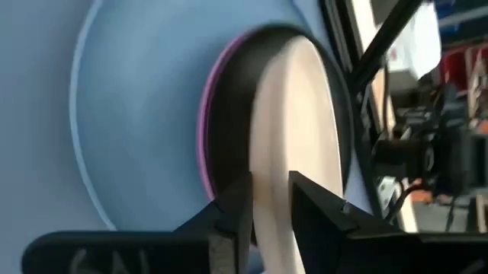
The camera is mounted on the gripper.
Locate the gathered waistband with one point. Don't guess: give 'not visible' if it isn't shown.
not visible

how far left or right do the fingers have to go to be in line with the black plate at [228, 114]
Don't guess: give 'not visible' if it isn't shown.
left 22 millimetres

